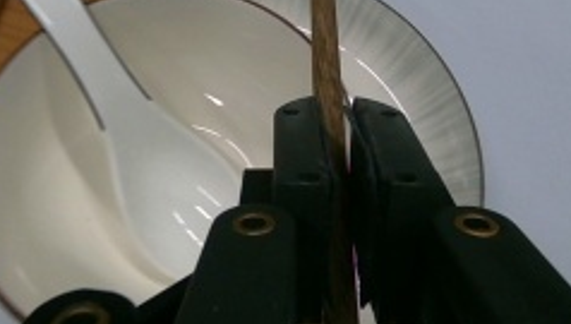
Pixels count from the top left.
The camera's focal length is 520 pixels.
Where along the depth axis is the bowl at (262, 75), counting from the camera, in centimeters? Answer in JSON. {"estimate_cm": 18.8}
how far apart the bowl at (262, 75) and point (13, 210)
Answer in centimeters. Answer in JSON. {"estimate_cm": 9.2}
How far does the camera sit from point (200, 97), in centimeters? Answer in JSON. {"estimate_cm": 20.5}
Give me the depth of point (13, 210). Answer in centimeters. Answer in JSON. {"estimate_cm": 15.9}
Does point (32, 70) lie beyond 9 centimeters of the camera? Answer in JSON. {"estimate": true}
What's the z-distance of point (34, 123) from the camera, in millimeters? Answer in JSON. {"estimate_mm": 164}
